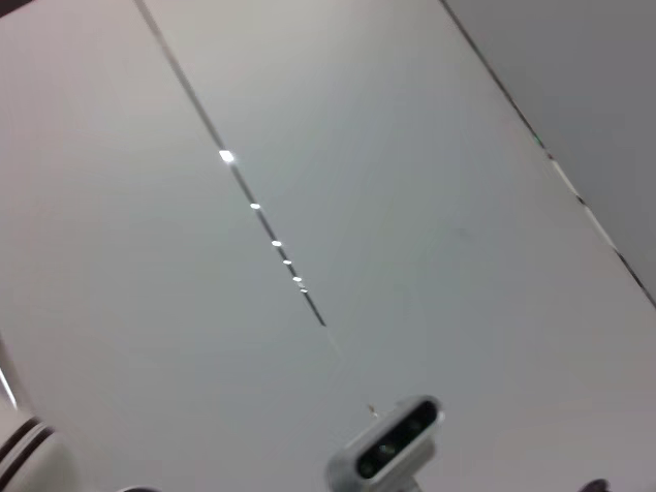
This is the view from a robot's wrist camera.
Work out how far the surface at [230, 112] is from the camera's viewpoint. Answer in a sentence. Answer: The depth at the surface at [230, 112] is 88.9cm.
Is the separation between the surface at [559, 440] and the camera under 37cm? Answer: No
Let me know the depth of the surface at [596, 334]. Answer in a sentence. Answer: Along the camera's viewing axis, the surface at [596, 334] is 82.3cm out.
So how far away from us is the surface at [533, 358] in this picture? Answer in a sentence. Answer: Relative to the camera, the surface at [533, 358] sits at a depth of 81.8cm.
